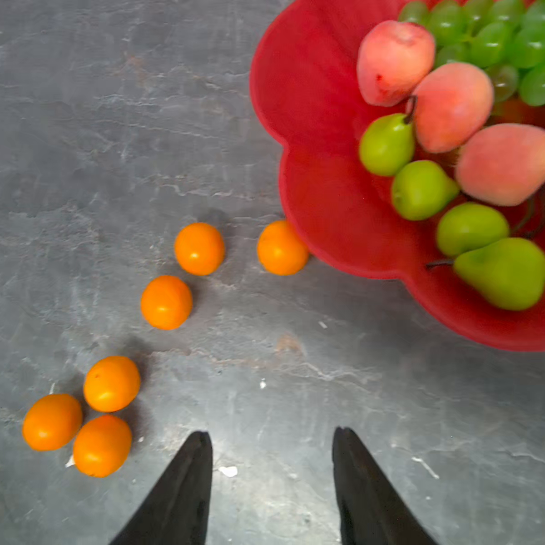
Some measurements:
According to the camera on the gripper, do we move up or down to point at the red fruit bowl @ column 314, row 114?
up
The green pear @ column 505, row 269 — how much sideways and how much up or down to line up?
right 101 millimeters; up 29 millimeters
If you want to line up with the red fruit bowl @ column 314, row 114, is it a left or a right move?
right
